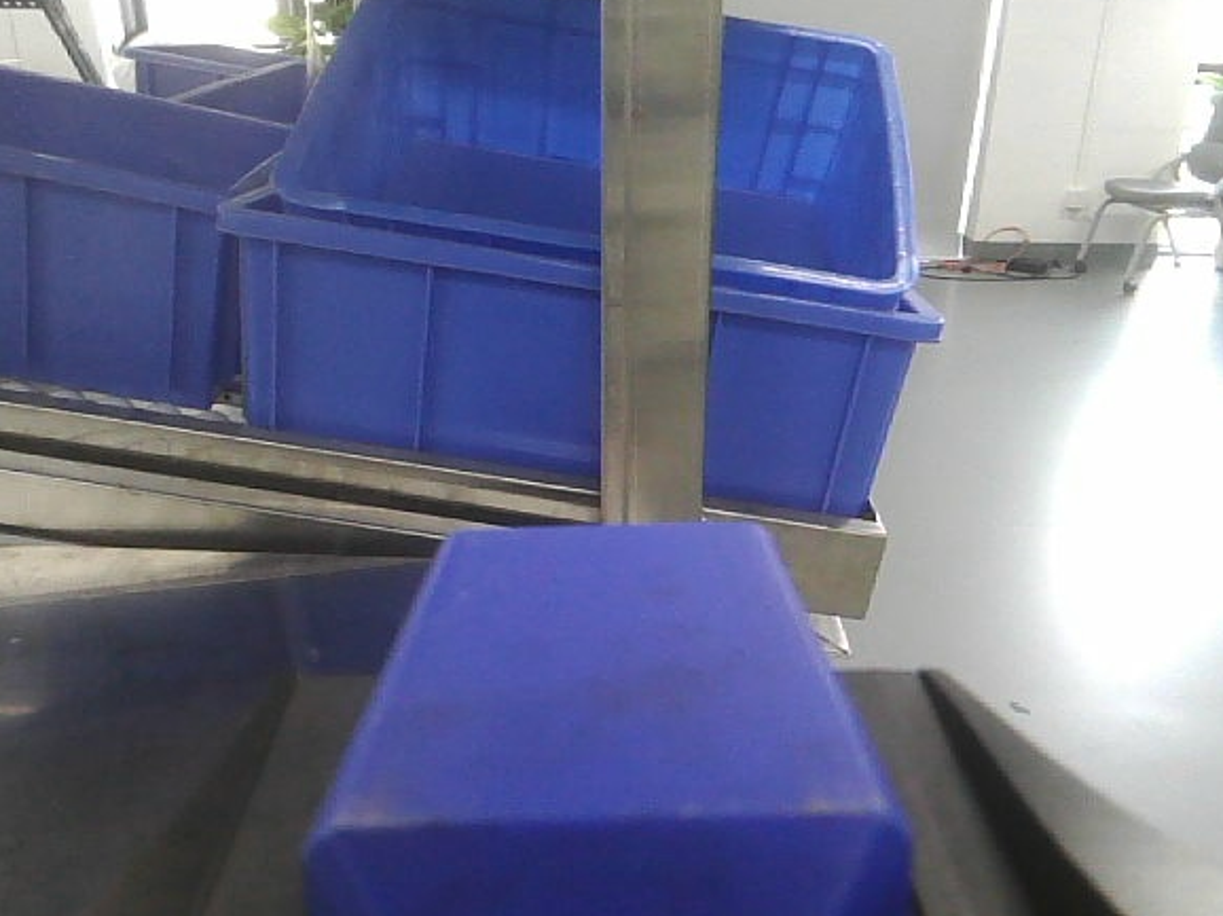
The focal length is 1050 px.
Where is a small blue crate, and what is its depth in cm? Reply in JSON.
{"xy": [398, 339], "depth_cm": 73.1}
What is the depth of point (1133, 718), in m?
1.785
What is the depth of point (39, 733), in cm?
50.1
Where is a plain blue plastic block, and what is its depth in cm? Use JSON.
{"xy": [610, 790], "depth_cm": 7.4}
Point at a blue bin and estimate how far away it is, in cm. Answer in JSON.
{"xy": [83, 269], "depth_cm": 79.2}
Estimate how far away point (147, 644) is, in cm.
59.0
